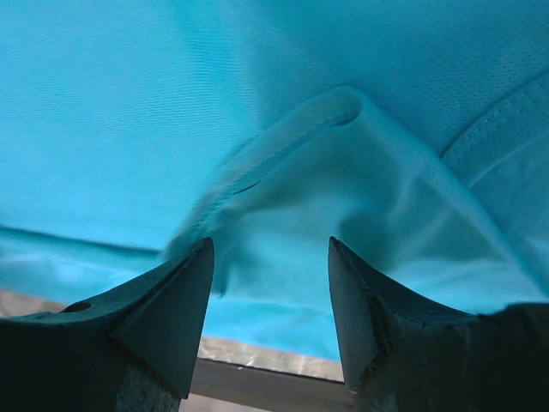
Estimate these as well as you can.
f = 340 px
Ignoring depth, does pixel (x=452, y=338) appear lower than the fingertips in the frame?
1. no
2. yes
2

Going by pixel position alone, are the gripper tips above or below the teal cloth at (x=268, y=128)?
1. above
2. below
2

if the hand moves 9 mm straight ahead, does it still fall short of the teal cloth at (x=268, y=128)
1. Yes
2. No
1

